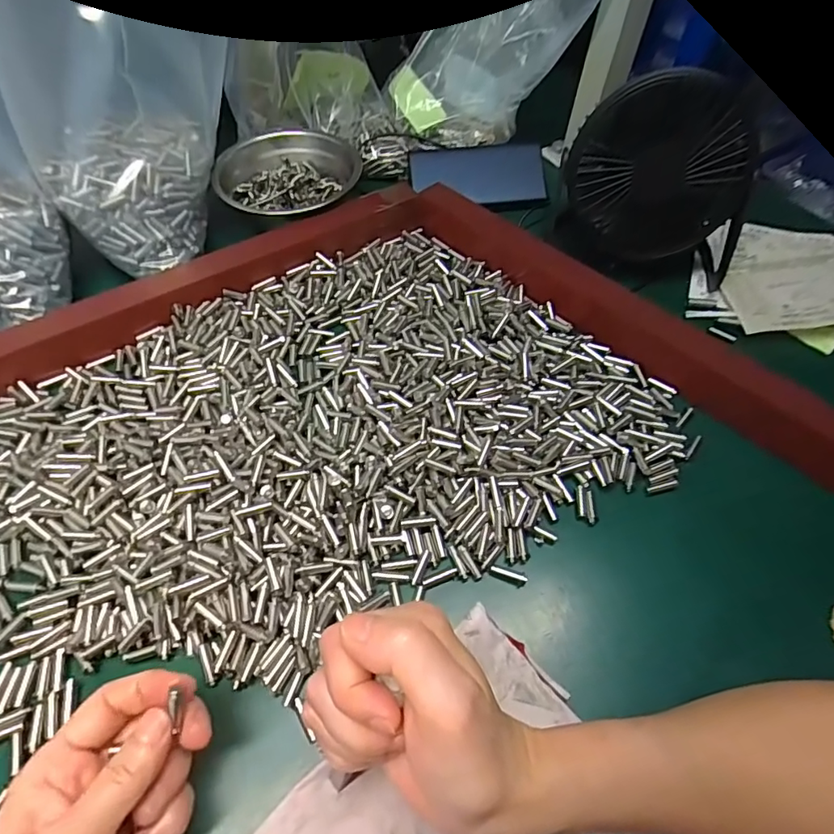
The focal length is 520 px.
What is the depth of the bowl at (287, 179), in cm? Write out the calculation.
Edges: (211, 174), (361, 174)
Actual span: about 13.7 cm
Apparent span = 361 - 211 = 150 px
Depth = focal length * actual span / apparent span = 520 * 13.7 / 150 = 47.5 cm
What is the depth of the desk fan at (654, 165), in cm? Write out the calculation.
Edges: (710, 71), (710, 290)
Actual span: about 16.1 cm
Apparent span = 290 - 71 = 219 px
Depth = focal length * actual span / apparent span = 520 * 16.1 / 219 = 38.2 cm
